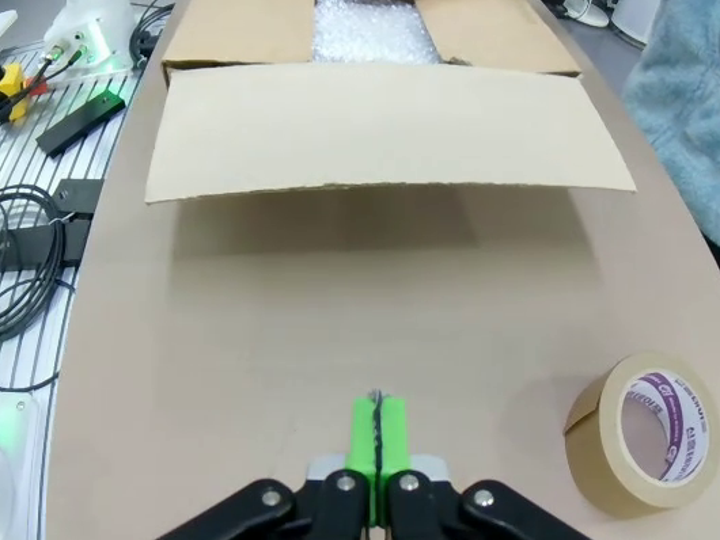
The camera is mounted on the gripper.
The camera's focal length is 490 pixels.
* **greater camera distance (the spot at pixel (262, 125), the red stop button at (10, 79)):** The red stop button at (10, 79).
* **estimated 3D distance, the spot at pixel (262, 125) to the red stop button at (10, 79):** 660 mm.
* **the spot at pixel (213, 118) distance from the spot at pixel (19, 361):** 376 mm.
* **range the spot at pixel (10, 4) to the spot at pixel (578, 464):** 4176 mm.
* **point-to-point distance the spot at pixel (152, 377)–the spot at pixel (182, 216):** 145 mm.
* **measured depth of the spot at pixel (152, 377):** 308 mm.
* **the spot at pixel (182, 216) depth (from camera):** 389 mm.
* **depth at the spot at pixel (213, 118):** 316 mm.
